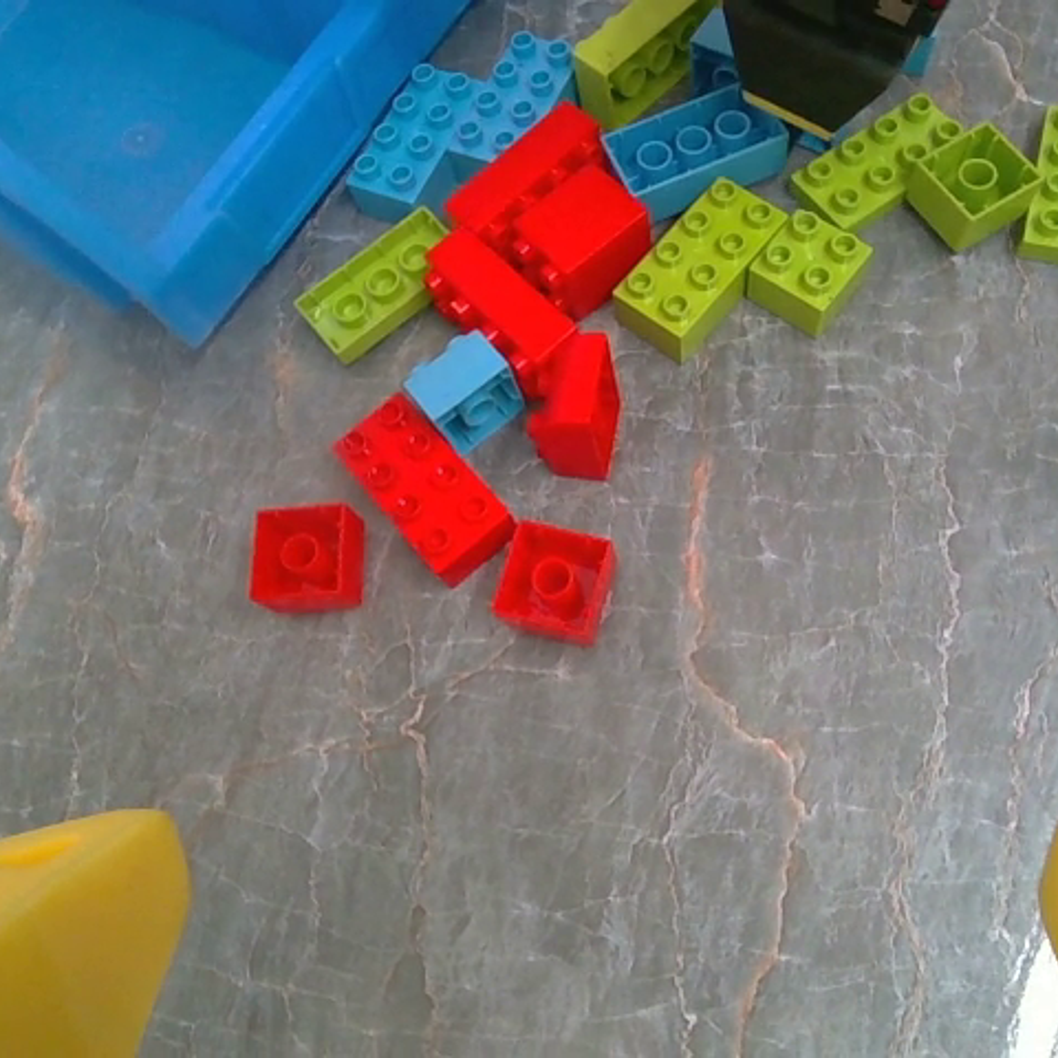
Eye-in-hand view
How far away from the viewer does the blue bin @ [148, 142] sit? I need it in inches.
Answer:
15.0 in
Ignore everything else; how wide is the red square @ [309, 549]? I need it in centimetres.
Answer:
3.6 cm
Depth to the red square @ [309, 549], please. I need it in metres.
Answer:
0.294 m
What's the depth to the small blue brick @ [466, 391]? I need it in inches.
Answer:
11.4 in
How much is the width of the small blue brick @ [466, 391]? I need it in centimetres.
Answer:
3.2 cm
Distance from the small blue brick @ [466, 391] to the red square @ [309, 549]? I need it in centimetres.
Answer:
7.6 cm
